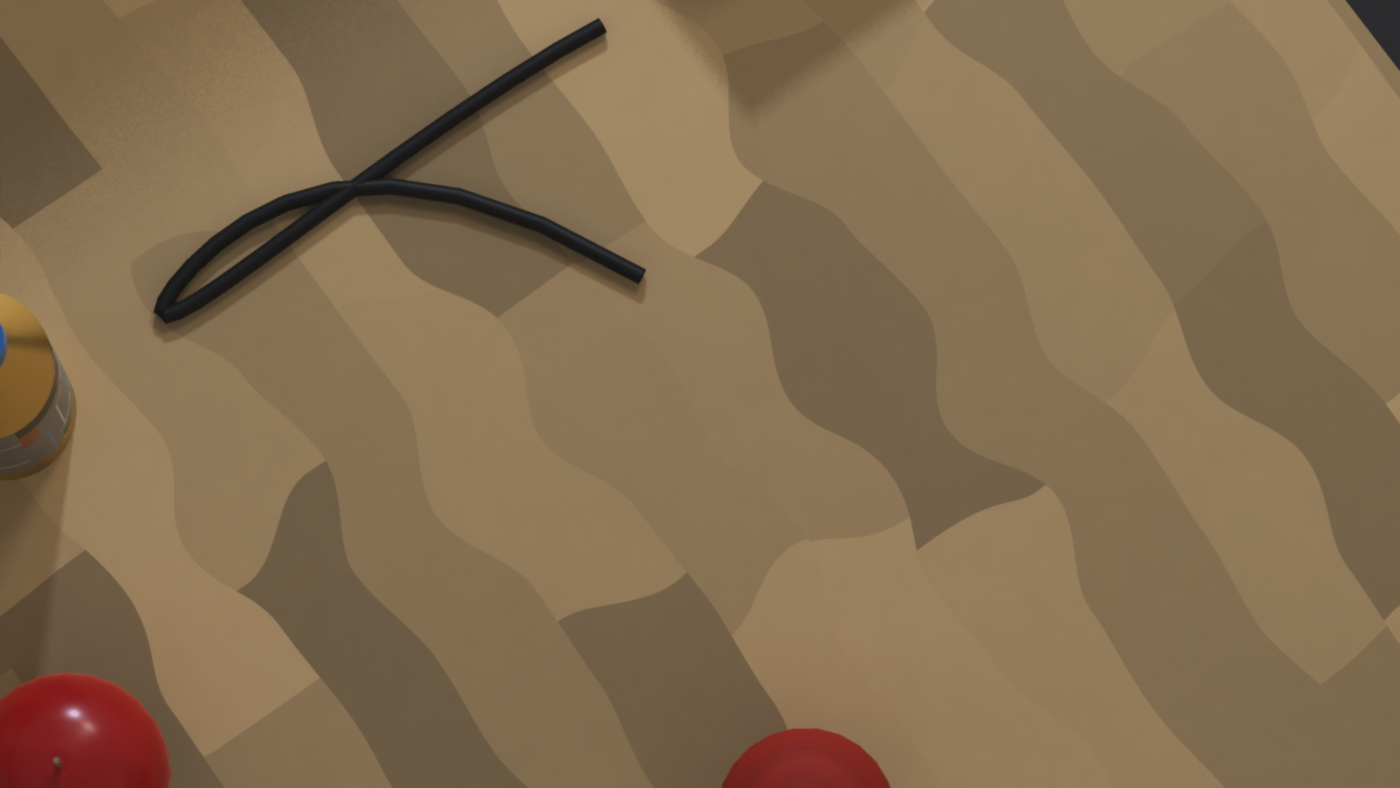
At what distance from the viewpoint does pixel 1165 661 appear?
2409mm

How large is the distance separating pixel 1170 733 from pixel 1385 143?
25.6 cm

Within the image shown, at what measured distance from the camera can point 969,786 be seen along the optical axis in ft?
7.873

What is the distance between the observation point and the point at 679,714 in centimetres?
240.4

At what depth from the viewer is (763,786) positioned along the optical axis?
7.673ft

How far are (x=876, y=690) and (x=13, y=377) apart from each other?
0.367 meters

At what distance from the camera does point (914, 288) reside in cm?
243.7

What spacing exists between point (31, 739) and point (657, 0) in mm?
399

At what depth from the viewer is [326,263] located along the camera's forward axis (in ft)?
7.997

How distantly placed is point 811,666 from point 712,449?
96 millimetres

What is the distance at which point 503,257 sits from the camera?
96.00 inches

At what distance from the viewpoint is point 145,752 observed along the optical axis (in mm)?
2341

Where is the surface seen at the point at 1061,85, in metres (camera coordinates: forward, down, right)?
(2.453, -0.125, 0.146)

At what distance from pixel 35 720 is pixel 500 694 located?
0.191 metres

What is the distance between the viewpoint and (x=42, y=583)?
2413mm

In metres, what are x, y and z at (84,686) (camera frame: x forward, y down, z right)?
(2.346, 0.113, -0.238)

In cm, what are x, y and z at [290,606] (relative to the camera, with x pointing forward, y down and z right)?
(241.2, 8.4, -16.3)

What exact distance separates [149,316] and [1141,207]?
15.79 inches
